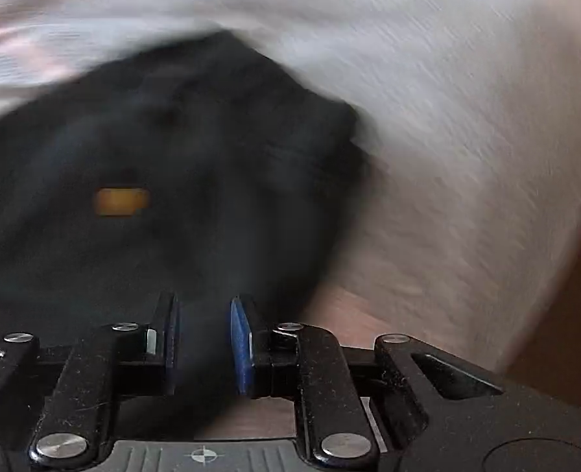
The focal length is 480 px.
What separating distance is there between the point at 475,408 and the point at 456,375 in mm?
15

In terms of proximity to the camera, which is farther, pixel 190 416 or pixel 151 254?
pixel 151 254

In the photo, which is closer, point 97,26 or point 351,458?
point 351,458

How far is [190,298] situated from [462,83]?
0.739 ft

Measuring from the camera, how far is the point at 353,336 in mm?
231

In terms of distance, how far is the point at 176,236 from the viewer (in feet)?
0.792

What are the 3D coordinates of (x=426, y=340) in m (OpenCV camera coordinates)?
(0.070, 0.053, 0.234)

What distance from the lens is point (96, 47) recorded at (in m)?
0.378

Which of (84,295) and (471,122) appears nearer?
(84,295)

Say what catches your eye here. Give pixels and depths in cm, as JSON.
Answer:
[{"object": "pants", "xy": [9, 247], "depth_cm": 23.9}, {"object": "grey blanket", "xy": [430, 14], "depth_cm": 35.7}]

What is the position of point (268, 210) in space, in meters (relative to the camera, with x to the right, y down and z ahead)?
(-0.011, -0.013, 0.241)

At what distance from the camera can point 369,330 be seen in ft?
0.764

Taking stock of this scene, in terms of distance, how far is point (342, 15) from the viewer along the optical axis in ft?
1.200

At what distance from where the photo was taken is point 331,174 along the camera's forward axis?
0.840ft

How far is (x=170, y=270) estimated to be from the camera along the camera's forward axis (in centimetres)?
23.5

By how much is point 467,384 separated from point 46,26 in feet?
1.598

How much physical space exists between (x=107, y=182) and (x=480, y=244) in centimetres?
20.9

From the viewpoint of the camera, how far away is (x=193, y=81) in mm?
284
